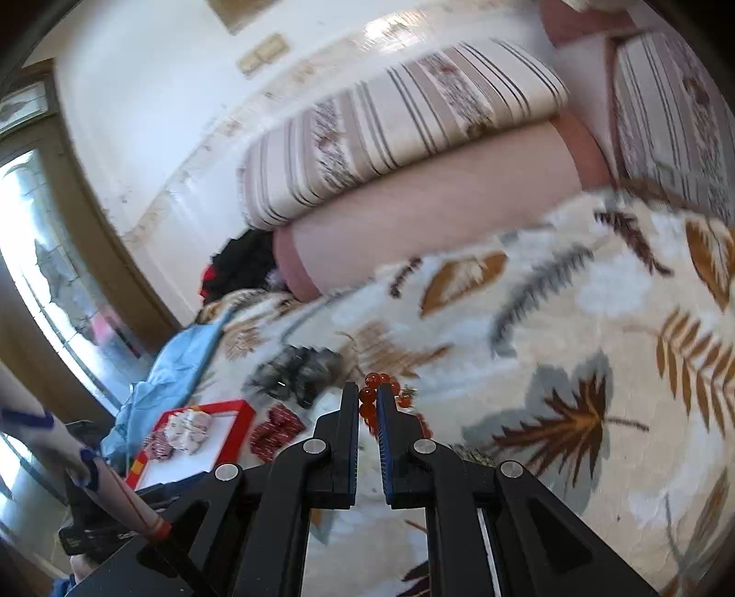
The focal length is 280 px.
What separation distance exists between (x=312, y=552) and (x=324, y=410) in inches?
5.71

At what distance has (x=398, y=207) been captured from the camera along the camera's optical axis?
533 mm

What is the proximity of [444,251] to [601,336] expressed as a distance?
0.366 metres

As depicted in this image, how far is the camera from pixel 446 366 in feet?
0.925

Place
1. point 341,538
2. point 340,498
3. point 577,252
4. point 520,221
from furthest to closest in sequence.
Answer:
point 520,221 > point 577,252 > point 341,538 > point 340,498

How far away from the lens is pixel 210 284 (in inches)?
36.31

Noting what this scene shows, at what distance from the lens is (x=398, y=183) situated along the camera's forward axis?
0.519m

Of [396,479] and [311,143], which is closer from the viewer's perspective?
[396,479]

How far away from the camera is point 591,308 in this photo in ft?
0.756

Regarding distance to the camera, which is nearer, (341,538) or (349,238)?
(341,538)

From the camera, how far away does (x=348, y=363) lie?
369 millimetres

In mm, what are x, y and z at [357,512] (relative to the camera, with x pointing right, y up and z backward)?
(-8, -178, -187)

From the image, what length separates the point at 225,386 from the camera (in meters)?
0.470

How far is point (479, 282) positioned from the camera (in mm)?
373

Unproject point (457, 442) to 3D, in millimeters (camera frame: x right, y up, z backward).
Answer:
(76, -119, -206)

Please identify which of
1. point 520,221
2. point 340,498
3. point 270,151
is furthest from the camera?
point 270,151

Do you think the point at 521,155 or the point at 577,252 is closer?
the point at 577,252

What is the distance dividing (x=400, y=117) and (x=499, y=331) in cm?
41.7

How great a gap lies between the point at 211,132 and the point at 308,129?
0.506 meters

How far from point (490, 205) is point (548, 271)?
0.712 feet

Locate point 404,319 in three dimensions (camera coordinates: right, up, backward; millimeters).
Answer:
(50, -29, -388)

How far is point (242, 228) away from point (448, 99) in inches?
32.16

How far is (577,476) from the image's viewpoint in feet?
0.413
